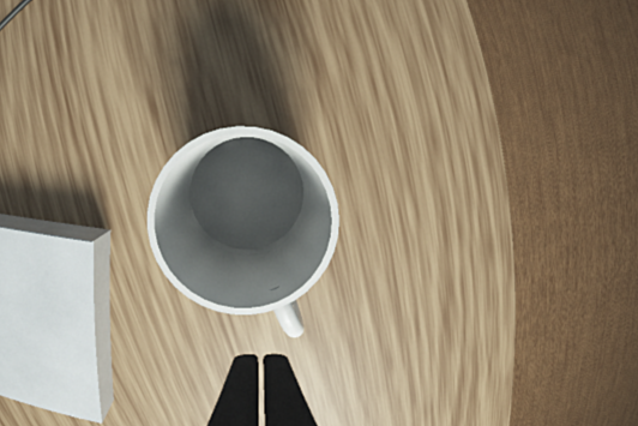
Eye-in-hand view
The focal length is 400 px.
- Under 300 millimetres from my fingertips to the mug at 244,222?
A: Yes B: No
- A: Yes
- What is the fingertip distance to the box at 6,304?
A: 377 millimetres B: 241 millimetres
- B: 241 millimetres
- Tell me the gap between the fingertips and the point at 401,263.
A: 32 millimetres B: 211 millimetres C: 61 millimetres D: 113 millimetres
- B: 211 millimetres
